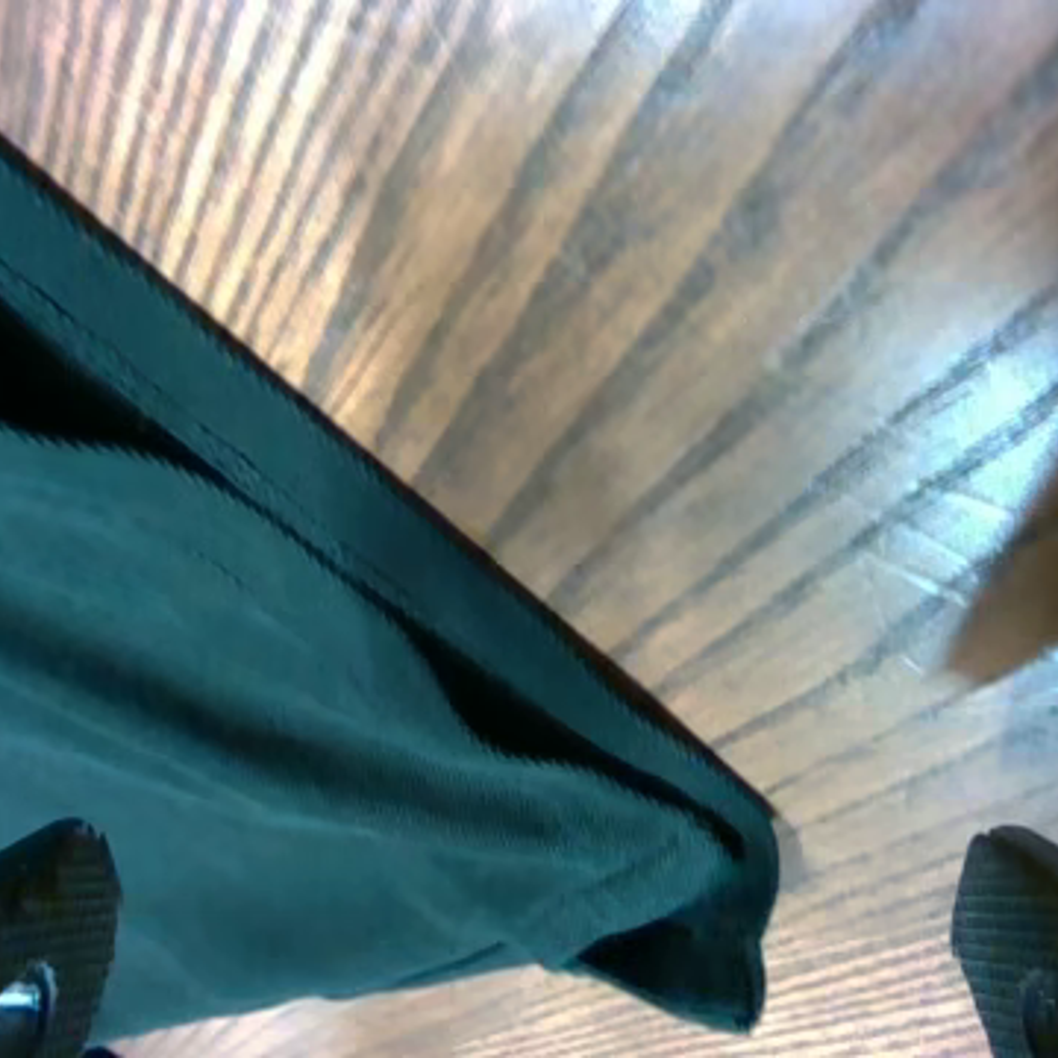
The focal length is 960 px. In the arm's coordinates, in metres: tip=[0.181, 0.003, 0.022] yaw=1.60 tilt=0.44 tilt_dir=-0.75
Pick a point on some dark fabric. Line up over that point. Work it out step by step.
Dark fabric: at (24, 577)
Spot straight below the gripper: (621, 633)
Gap right in the image ≈ -0.099 m
Gap up in the image ≈ -0.020 m, after correcting for the viewing angle (in raw pixels, the point is above the landing spot)
Image right, in the arm's axes = (cos(yaw), sin(yaw)) = (cos(1.60), sin(1.60)) = (-0.029, 1.000)
Image up, in the arm's axes = (-sin(yaw), cos(yaw)) = (-1.000, -0.029)
Move = gap right * image right + gap up * image up = -0.099 * (-0.029, 1.000) + (-0.020) * (-1.000, -0.029) = (0.023, -0.098) m
Target = tip + move = (0.181, 0.003) + (0.023, -0.098) = (0.204, -0.095) m
Distance to move = sqrt(0.023^2 + (-0.098)^2) = 0.101 m
Lined up to begin with (within 0.02 m)? 0.101 >= 0.02, so no
